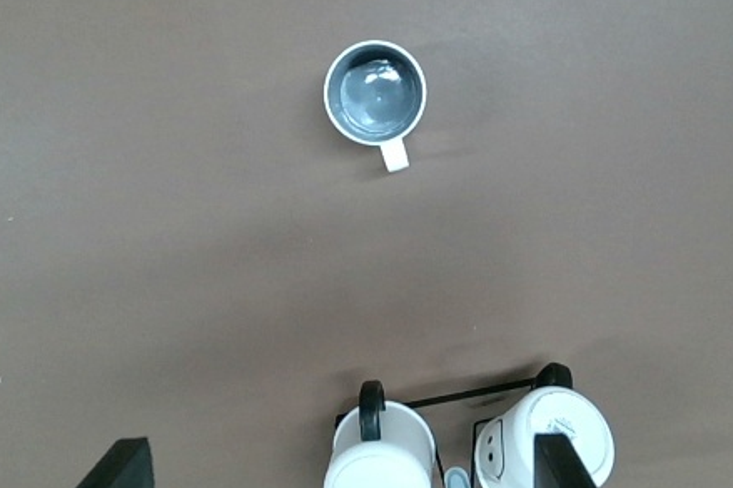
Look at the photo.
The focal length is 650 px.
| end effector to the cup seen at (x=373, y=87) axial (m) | 0.425 |
